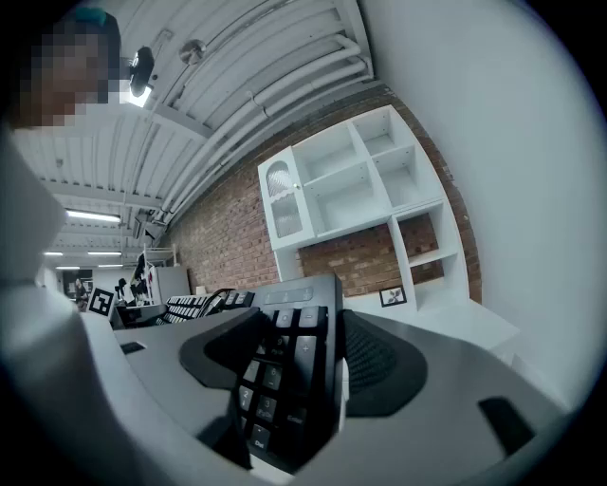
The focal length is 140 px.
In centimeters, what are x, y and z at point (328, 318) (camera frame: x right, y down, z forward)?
(1.8, 5.8, 9.8)

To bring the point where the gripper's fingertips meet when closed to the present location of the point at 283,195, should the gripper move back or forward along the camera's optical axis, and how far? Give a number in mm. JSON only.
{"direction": "forward", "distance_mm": 766}

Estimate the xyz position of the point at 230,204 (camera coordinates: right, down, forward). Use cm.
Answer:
(-88.3, -42.5, 160.6)

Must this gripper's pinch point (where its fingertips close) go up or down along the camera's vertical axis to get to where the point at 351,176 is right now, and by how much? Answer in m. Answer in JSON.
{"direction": "up", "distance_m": 0.441}

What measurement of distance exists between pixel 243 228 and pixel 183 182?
146.1 cm

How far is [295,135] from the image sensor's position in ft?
4.143

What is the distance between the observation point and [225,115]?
1.241m

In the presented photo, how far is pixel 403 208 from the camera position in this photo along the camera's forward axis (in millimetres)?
585

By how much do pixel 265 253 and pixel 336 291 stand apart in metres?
1.270

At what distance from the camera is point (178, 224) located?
243.0 centimetres

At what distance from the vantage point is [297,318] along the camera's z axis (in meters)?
0.100

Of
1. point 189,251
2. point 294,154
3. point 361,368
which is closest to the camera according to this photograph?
point 361,368

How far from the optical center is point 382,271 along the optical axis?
0.880 metres

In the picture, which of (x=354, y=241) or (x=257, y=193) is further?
(x=257, y=193)

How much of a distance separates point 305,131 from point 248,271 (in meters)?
1.527

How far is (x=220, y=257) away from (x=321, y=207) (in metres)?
1.395

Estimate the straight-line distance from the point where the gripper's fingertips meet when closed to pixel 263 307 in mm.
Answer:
31

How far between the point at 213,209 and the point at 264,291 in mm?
2101

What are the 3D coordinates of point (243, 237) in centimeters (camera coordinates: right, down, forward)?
(-64.5, -1.9, 146.0)

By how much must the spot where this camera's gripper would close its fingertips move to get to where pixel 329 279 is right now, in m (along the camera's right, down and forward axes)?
(0.028, -0.020, 0.008)

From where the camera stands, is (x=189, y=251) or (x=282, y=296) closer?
(x=282, y=296)

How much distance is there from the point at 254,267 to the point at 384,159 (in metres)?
1.365

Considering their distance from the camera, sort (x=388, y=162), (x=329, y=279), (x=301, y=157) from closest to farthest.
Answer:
(x=329, y=279)
(x=388, y=162)
(x=301, y=157)

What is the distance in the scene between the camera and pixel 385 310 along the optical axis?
2.304ft

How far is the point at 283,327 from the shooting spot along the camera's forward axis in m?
0.098

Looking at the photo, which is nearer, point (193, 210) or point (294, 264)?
point (294, 264)

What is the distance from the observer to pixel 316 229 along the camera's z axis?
0.815 meters
